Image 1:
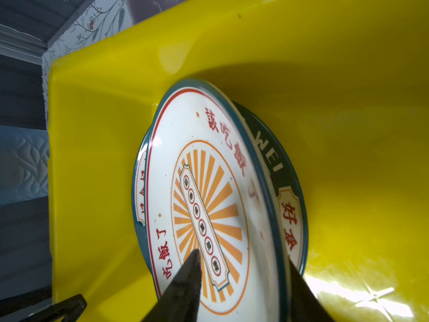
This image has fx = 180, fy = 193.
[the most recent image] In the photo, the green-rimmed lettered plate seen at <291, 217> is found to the right of the gripper.
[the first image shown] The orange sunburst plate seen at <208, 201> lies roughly 5 cm from the fingertips.
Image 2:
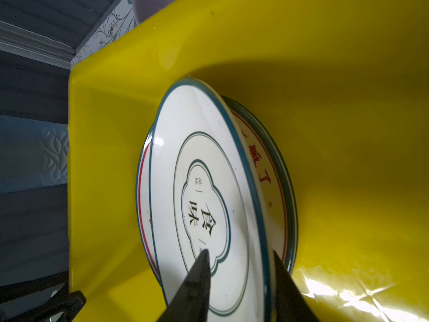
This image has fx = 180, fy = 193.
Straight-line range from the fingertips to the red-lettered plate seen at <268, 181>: 4 cm.
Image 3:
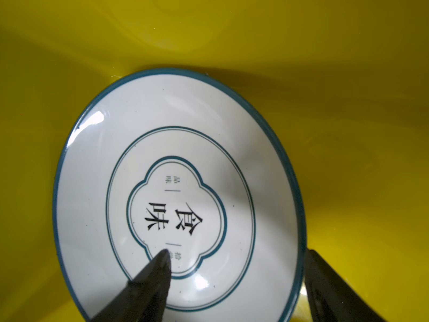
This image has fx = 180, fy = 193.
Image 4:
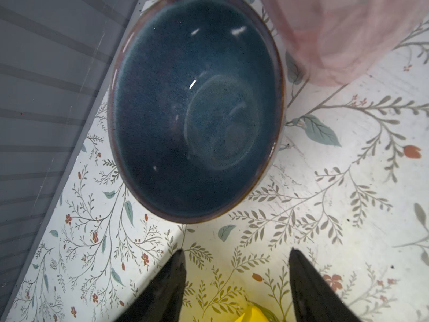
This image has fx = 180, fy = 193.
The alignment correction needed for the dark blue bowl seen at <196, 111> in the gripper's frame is 4 cm to the left and 4 cm up.
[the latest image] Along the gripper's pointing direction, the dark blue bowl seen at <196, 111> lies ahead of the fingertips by 12 cm.
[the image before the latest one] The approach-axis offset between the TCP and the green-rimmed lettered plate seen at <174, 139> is 7 cm.
